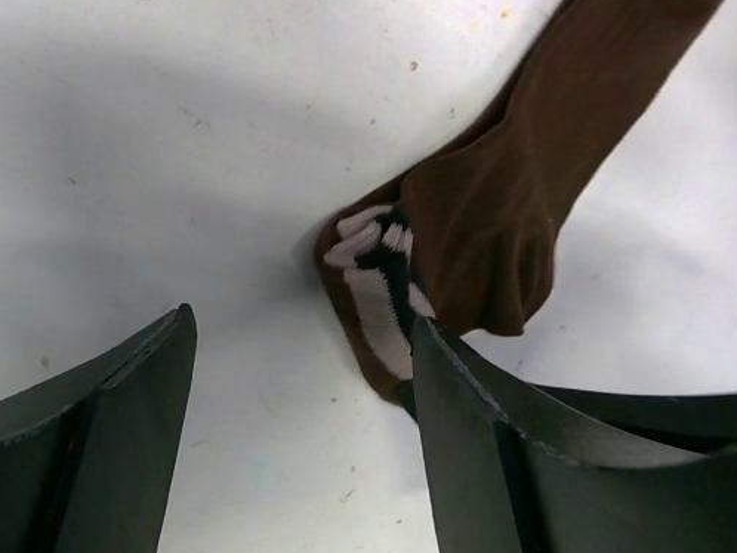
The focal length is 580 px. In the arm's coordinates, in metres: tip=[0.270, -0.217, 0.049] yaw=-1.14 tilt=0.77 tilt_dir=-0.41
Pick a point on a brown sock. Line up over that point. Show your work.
Brown sock: pixel (452, 241)
Spot straight below the gripper: (231, 272)
Offset right in the picture ≈ 0.093 m
Offset up in the picture ≈ -0.009 m, ignoring height (the point only appears above the landing spot because of the viewpoint)
Picture right, in the arm's axes = (cos(yaw), sin(yaw)) = (cos(-1.14), sin(-1.14)) = (0.418, -0.909)
Picture up, in the arm's axes = (-sin(yaw), cos(yaw)) = (0.909, 0.418)
Move = offset right × picture right + offset up × picture up = 0.093 × (0.418, -0.909) + (-0.009) × (0.909, 0.418) = (0.031, -0.088) m
New position = tip + move = (0.270, -0.217) + (0.031, -0.088) = (0.301, -0.305) m
Distance to move = √(0.031² + (-0.088)²) = 0.093 m
Lined up already (within 0.02 m)? 0.093 ≥ 0.02, so no
